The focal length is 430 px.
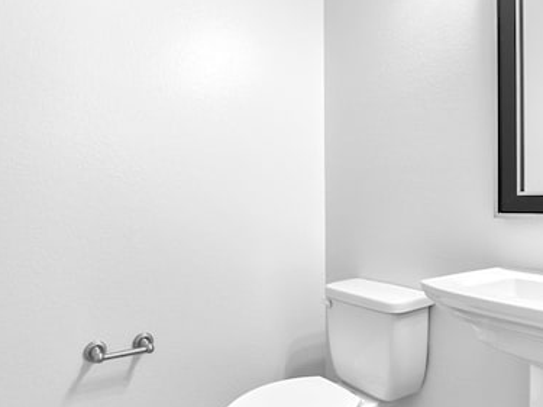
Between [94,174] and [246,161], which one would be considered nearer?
[94,174]

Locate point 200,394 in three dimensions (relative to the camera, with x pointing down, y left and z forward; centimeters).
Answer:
(72, 26, 161)

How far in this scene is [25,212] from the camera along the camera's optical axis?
1.36m

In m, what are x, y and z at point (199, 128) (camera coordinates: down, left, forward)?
(-0.27, 0.26, 1.63)

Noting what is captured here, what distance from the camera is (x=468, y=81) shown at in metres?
1.30

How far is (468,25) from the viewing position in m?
1.30

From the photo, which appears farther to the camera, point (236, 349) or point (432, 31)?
point (236, 349)

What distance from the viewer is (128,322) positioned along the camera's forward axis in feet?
4.90

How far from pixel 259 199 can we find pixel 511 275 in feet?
3.24

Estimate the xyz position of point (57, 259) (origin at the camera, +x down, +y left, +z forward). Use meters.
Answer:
(0.18, 0.66, 1.40)

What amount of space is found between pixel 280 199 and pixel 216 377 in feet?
2.45

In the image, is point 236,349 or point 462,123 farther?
point 236,349

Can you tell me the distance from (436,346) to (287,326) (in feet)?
2.15

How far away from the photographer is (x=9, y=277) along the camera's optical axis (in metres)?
1.34

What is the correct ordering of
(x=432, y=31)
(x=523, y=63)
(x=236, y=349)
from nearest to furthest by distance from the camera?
(x=523, y=63)
(x=432, y=31)
(x=236, y=349)

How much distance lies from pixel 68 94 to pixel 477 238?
1343mm

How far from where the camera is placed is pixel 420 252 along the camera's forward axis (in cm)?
145

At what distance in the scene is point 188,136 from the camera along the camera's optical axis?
1613 millimetres

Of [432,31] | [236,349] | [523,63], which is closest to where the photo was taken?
[523,63]

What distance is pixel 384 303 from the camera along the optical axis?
4.35 ft

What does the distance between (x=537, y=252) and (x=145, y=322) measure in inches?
49.6

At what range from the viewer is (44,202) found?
4.55ft

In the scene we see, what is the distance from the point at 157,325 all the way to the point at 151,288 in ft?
0.43
